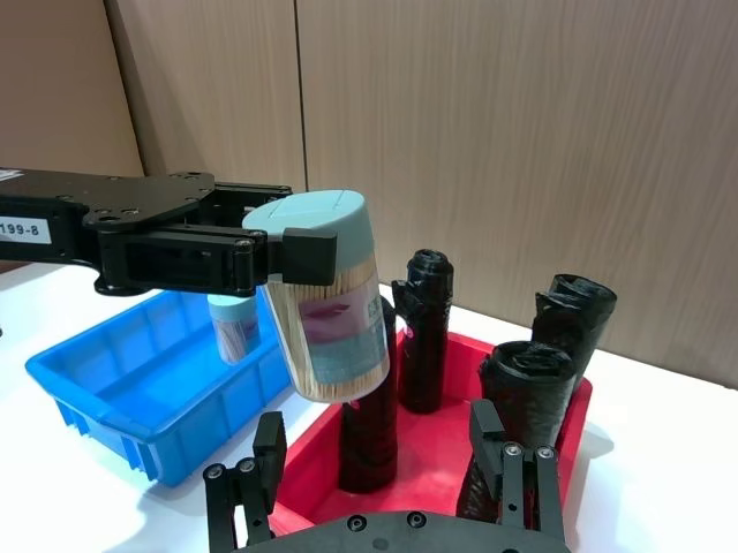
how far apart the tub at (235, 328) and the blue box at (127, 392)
About 12.6 cm.

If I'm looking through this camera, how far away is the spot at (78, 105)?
About 75.7 cm.

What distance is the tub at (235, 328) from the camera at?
About 48.0 cm.

